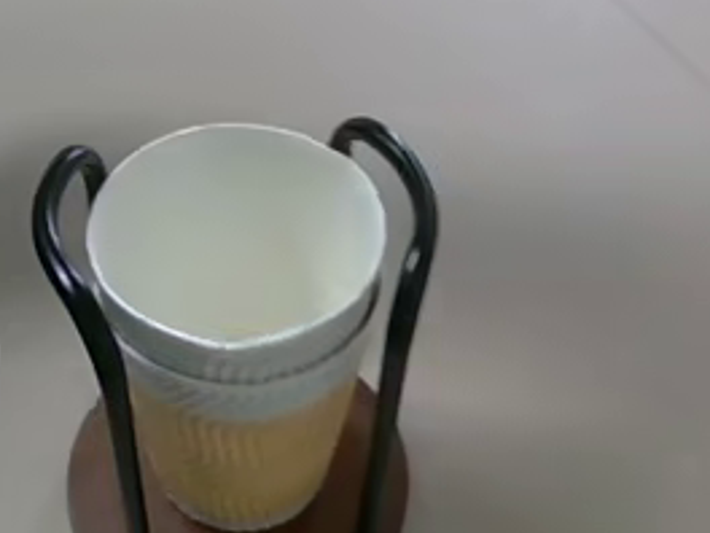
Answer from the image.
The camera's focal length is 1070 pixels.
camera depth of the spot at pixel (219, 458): 0.258 m
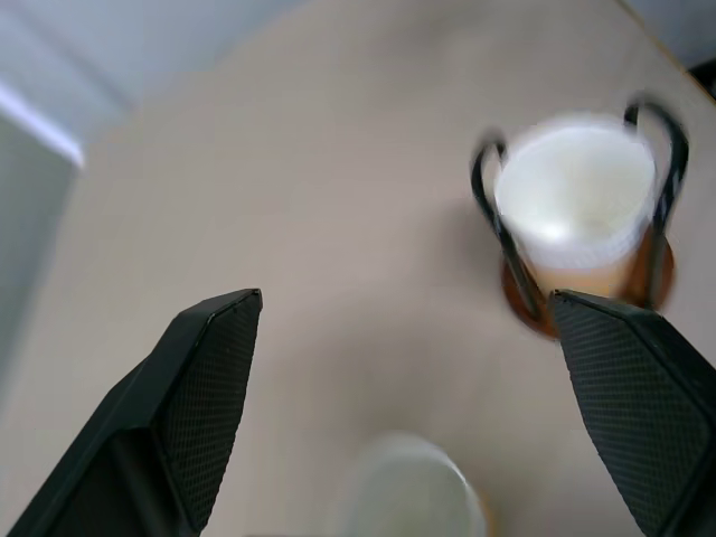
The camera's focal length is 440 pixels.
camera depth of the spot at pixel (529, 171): 0.232 m
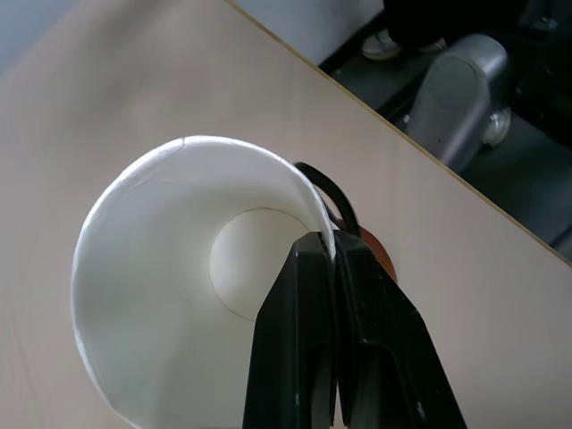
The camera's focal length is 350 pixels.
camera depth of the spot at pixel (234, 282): 0.148 m
